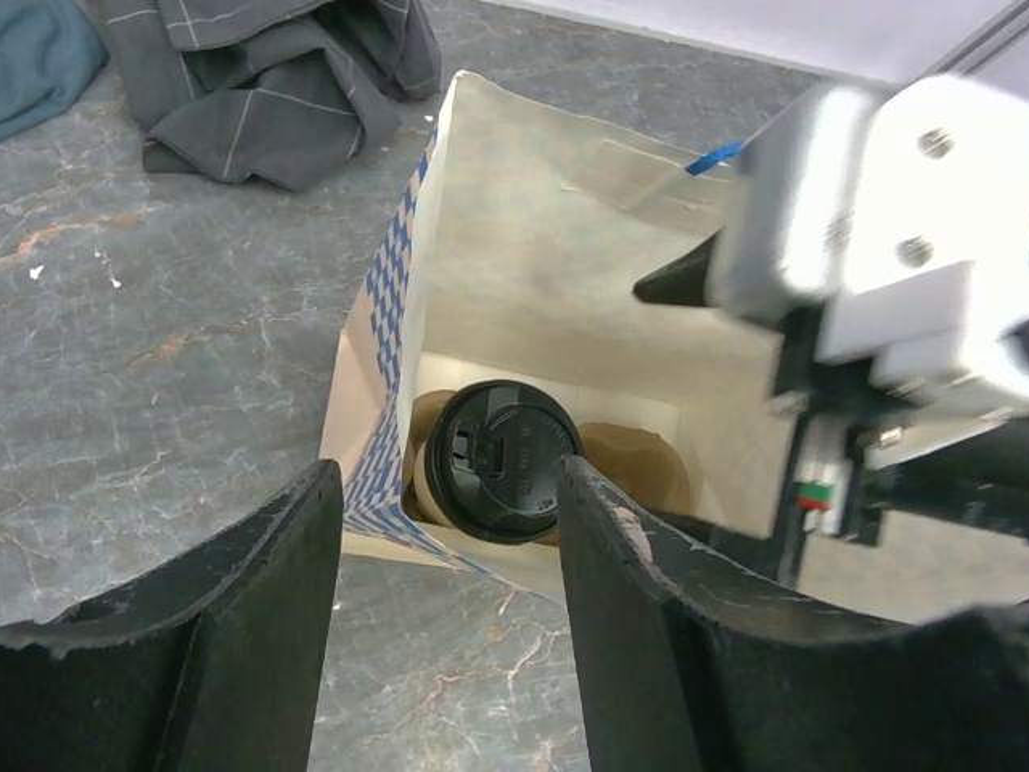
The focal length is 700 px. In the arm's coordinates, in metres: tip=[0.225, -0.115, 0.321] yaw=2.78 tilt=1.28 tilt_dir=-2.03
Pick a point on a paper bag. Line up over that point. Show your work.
Paper bag: pixel (552, 205)
Where the gripper would land: (293, 600)
Gap right in the image ≈ 0.081 m
Gap up in the image ≈ 0.157 m
Image right, in the arm's axes = (cos(yaw), sin(yaw)) = (cos(2.78), sin(2.78)) = (-0.935, 0.354)
Image up, in the arm's axes = (-sin(yaw), cos(yaw)) = (-0.354, -0.935)
Move = gap right · image right + gap up · image up = 0.081 · (-0.935, 0.354) + 0.157 · (-0.354, -0.935) = (-0.131, -0.118) m
Goal = tip + move = (0.225, -0.115) + (-0.131, -0.118) = (0.094, -0.233) m
Distance to move = √((-0.131)² + (-0.118)²) = 0.176 m
Lined up before the move (within 0.02 m)? 0.176 ≥ 0.02, so no
